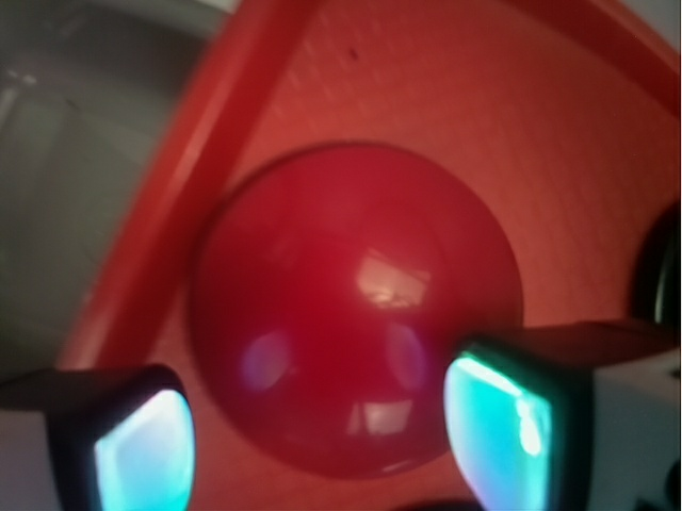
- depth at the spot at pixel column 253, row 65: 0.093 m
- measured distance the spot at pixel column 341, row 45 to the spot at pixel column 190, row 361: 0.107 m
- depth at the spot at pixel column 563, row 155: 0.108 m
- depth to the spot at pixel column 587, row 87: 0.110 m
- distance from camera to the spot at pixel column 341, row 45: 0.108 m
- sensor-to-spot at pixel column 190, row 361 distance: 0.102 m
